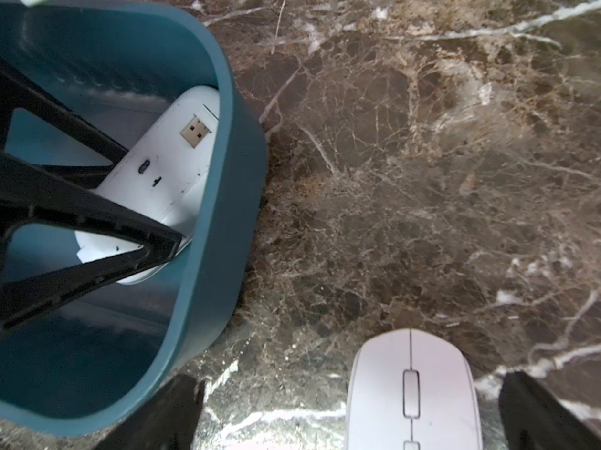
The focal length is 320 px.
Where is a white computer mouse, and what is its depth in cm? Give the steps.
Location: (413, 437)
Edges: (347, 412), (478, 412)
Size in pixels = 478 − 347 = 131 px
True size ≈ 5.5 cm
Depth = focal length × true size / size in pixels = 320 × 5.5 / 131 = 13.4 cm
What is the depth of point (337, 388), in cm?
16.6
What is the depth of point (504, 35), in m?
0.18
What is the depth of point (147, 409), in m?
0.08
